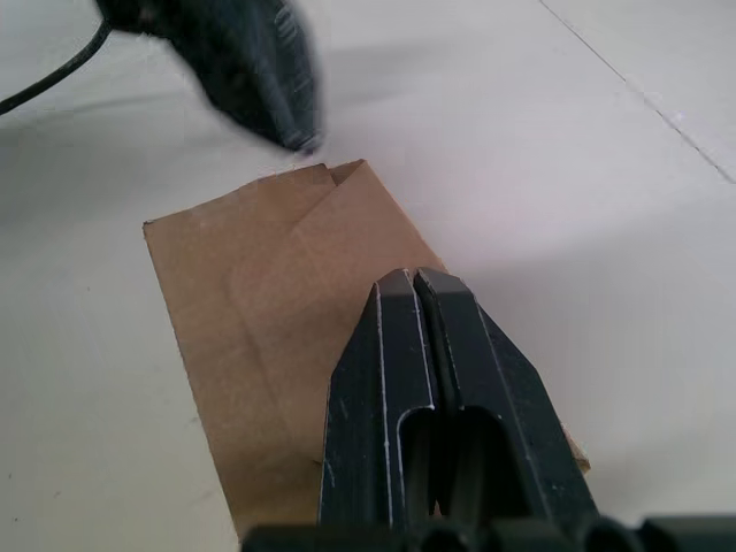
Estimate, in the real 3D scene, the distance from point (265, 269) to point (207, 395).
0.032 m
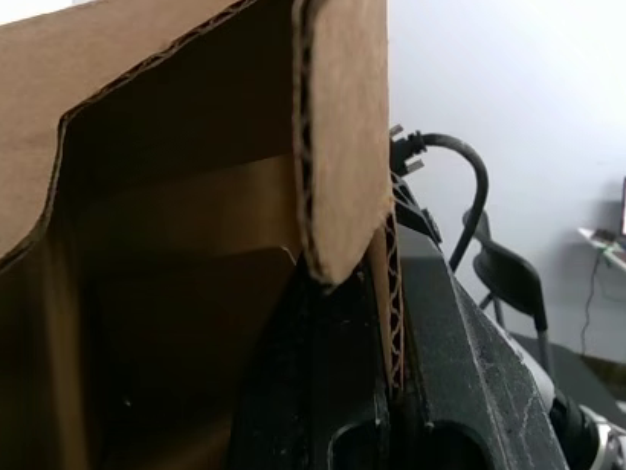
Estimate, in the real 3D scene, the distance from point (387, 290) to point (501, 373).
0.016 m
